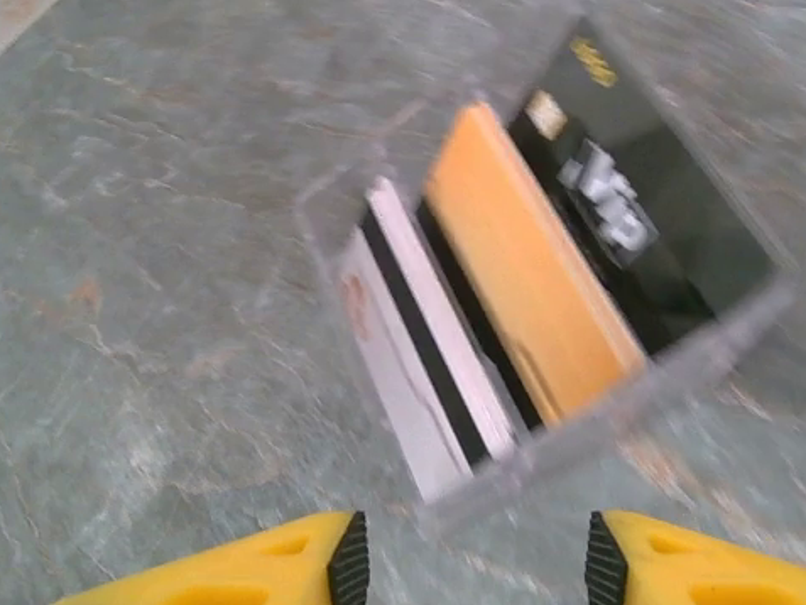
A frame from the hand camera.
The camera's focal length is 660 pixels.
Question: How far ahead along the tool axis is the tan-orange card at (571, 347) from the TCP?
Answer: ~6.7 cm

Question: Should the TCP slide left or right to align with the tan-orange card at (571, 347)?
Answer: right

